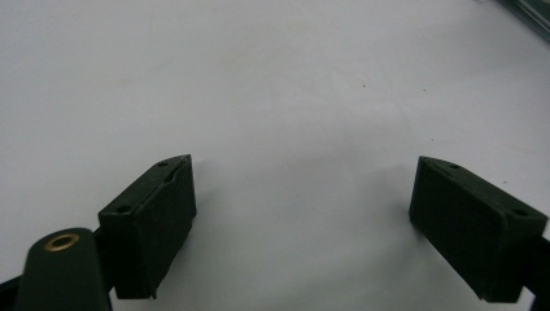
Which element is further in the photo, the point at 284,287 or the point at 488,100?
the point at 488,100

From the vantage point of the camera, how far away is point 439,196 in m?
0.075

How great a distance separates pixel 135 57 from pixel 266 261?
0.394 ft

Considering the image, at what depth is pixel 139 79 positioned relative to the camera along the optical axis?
13.7cm

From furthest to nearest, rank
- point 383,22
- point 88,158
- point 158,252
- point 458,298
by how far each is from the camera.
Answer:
point 383,22 → point 88,158 → point 458,298 → point 158,252

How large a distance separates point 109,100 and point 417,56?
15.4cm

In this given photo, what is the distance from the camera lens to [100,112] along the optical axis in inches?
5.04

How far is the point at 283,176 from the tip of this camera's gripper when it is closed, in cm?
0.6

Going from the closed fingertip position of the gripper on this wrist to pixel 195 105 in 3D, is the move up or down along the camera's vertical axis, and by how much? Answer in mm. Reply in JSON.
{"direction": "up", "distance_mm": 31}

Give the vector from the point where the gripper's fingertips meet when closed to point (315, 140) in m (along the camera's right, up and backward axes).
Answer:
(0.008, 0.014, -0.009)

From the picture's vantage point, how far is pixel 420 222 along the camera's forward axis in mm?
99

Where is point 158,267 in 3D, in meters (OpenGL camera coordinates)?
(-0.028, -0.027, -0.067)

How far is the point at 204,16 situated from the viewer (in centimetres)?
16.0

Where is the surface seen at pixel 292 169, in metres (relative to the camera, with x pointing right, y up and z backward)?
(0.007, -0.005, -0.116)

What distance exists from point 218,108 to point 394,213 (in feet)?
0.286

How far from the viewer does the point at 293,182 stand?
114 millimetres

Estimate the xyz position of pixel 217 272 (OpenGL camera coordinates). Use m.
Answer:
(-0.020, -0.041, -0.099)

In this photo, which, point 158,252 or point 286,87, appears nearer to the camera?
point 158,252

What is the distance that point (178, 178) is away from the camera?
3.24 inches

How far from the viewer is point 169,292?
0.096 m

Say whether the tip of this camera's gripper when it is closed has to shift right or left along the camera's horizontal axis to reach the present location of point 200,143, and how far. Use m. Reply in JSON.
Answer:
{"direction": "left", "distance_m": 0.042}

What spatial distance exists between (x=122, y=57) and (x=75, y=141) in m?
0.051

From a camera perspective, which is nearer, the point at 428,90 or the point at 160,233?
the point at 160,233

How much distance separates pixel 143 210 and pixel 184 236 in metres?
0.029

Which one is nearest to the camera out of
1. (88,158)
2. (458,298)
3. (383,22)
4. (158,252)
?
(158,252)

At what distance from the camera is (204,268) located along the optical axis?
0.099 meters

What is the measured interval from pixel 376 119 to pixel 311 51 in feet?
0.166
